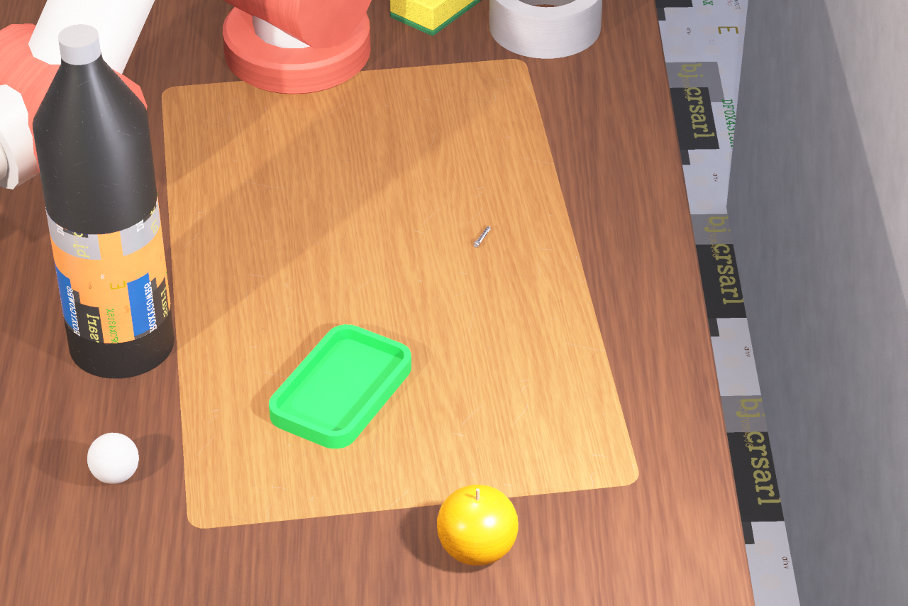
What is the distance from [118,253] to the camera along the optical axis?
1.702 m

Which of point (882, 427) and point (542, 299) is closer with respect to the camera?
point (542, 299)

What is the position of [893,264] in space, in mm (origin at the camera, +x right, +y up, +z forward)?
(431, 38, 2132)

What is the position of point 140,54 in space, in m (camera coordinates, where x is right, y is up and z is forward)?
(-0.307, 0.243, 2.129)

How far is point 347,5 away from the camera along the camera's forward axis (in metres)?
2.058

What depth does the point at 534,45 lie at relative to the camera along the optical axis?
6.934ft

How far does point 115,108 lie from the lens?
1.635 meters

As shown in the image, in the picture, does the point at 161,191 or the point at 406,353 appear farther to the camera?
the point at 161,191

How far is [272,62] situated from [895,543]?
2.525 feet

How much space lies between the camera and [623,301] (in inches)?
73.14

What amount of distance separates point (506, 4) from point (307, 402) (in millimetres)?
534

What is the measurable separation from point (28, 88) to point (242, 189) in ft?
0.781

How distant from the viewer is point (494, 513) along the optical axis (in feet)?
5.267

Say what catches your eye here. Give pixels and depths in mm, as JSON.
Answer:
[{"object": "tray", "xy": [340, 386], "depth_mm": 1777}, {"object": "bolt", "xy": [481, 238], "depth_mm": 1913}]

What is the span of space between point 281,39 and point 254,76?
4.4cm

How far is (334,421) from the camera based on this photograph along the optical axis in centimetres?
174.7

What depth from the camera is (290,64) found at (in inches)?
80.97

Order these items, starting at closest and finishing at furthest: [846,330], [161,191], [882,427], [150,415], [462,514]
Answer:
[462,514]
[150,415]
[161,191]
[882,427]
[846,330]
